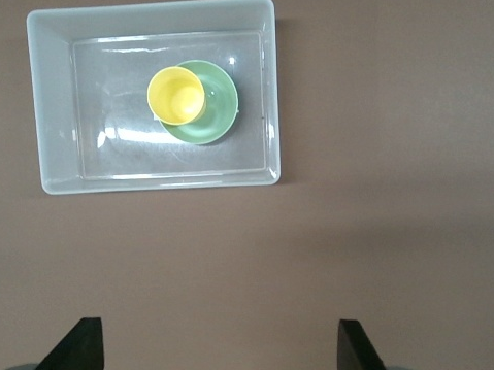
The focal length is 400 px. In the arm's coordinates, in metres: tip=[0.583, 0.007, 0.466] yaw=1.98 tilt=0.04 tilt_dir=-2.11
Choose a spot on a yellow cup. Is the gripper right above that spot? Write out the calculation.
Yellow cup: at (174, 95)
Spot straight below the gripper: (247, 215)
Error right in the image ~ -0.096 m
Error up in the image ~ 0.179 m
Image right, in the arm's axes = (cos(yaw), sin(yaw)) = (cos(1.98), sin(1.98)) = (-0.398, 0.917)
Image up, in the arm's axes = (-sin(yaw), cos(yaw)) = (-0.917, -0.398)
Move = error right * image right + error up * image up = -0.096 * (-0.398, 0.917) + 0.179 * (-0.917, -0.398) = (-0.126, -0.159) m
Goal = tip + move = (0.583, 0.007) + (-0.126, -0.159) = (0.457, -0.152) m
Length of the move = sqrt((-0.126)**2 + (-0.159)**2) = 0.203 m
Lined up (within 0.02 m)? 0.203 >= 0.02, so no
